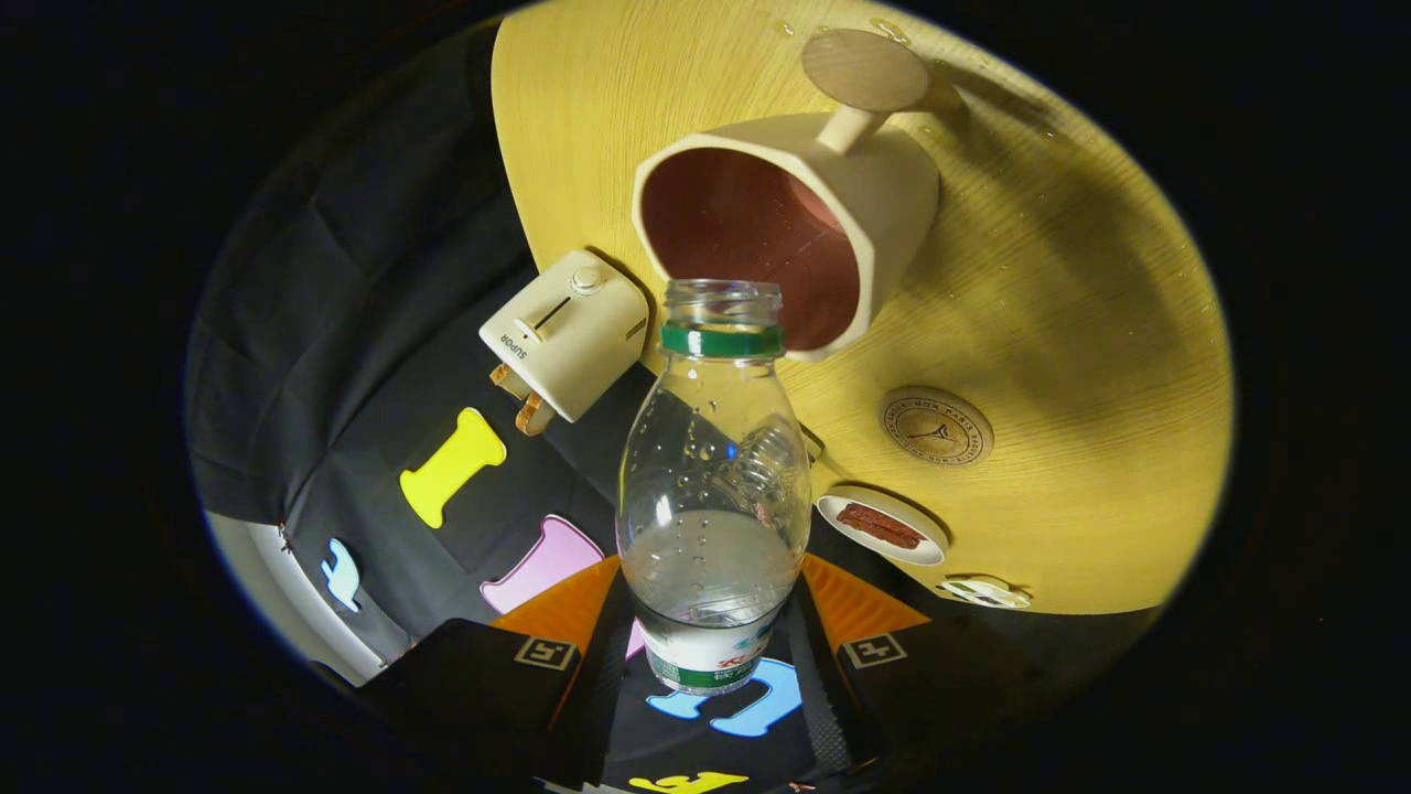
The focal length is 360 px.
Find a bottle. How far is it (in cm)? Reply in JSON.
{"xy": [712, 483], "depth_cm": 8.9}
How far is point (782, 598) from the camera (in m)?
0.104
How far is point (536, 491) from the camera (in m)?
0.630
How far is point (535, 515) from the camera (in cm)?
61.4
